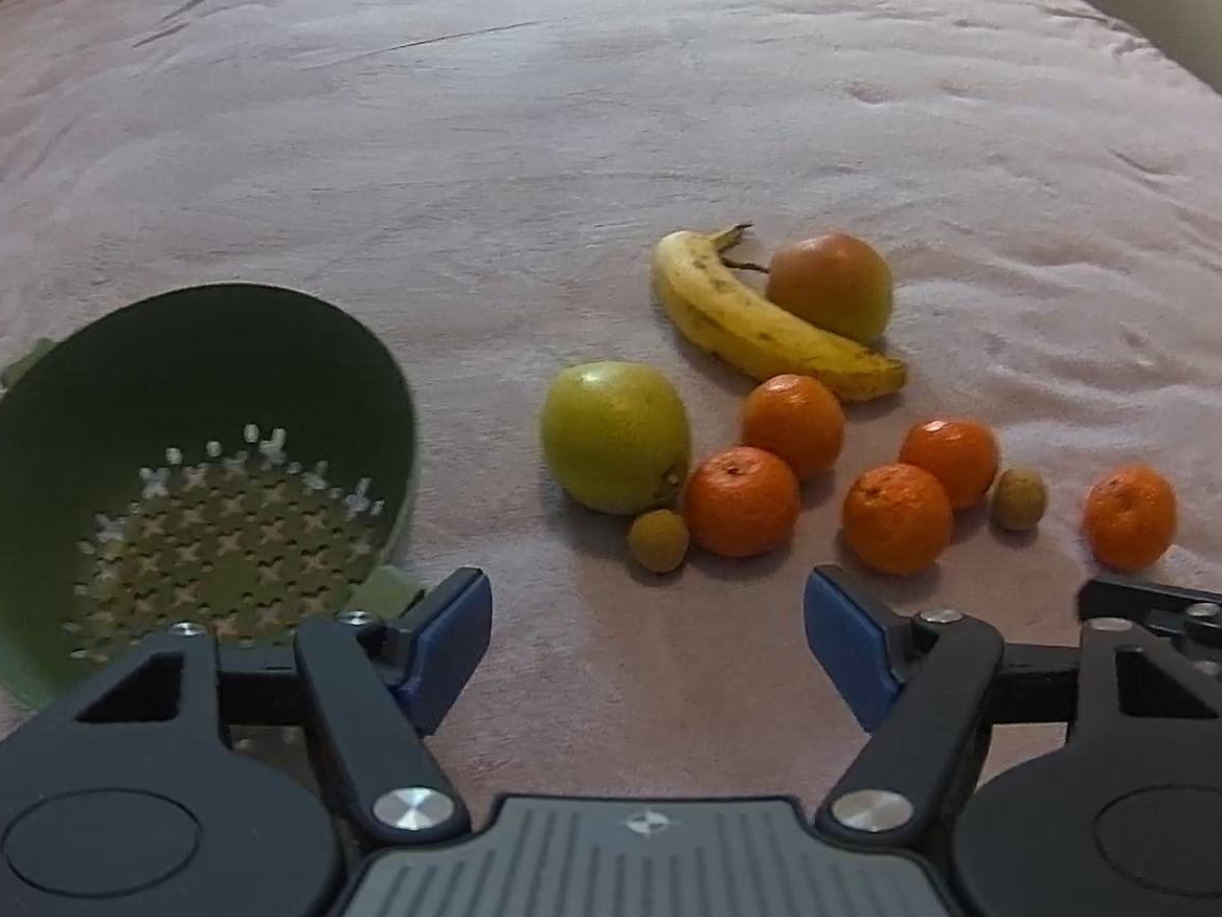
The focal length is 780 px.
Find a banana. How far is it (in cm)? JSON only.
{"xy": [773, 323], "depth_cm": 36.4}
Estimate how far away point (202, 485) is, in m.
0.317
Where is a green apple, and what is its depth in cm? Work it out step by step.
Position in the image: (616, 437)
Edge pixels: (539, 439), (692, 439)
Span in the image = 692 - 539 = 153 px
Real span ≈ 6.1 cm
Distance = focal length · real span / span in the image = 780 · 6.1 / 153 = 31.1 cm
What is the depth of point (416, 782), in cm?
6.5
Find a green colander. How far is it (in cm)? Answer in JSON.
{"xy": [182, 478], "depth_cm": 31.7}
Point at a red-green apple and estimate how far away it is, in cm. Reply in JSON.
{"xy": [833, 287], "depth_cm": 37.2}
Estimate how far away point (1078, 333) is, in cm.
41.6
